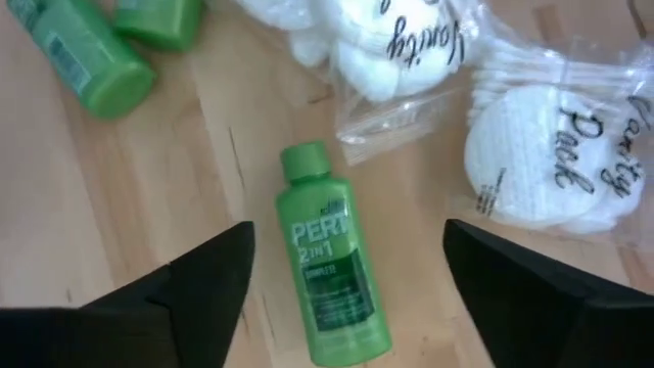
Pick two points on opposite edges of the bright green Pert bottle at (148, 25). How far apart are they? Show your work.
Physical span ~ 3.9 cm
Edges: (113, 25), (198, 25)
Span in the image = 198 - 113 = 85 px
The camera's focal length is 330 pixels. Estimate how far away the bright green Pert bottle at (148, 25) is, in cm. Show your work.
Distance = focal length * physical span / span in the image = 330 * 3.9 / 85 = 15.1 cm
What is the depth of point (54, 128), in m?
0.184
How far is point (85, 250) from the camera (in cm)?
17.9
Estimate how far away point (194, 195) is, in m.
0.175
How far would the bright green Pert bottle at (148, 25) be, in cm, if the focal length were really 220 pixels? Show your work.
Distance = focal length * physical span / span in the image = 220 * 3.9 / 85 = 10.1 cm
